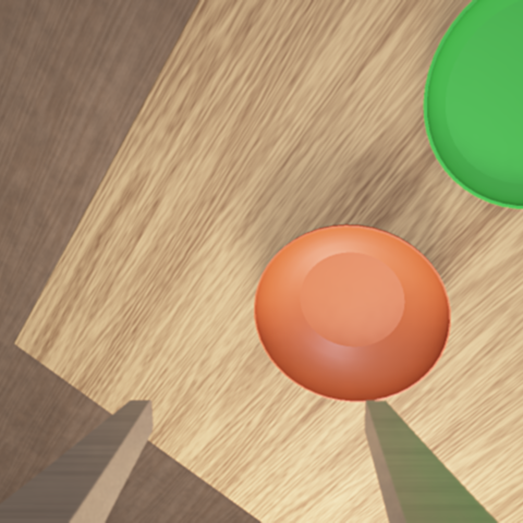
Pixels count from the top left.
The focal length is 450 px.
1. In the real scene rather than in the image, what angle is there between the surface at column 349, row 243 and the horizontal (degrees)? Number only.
30
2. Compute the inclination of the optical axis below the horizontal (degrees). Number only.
65
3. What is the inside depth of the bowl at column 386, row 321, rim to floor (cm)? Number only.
3.3
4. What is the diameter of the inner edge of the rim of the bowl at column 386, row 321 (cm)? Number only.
14.0
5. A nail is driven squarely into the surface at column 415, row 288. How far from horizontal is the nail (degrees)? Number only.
59
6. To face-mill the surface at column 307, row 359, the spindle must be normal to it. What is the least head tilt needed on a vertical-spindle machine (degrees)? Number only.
41
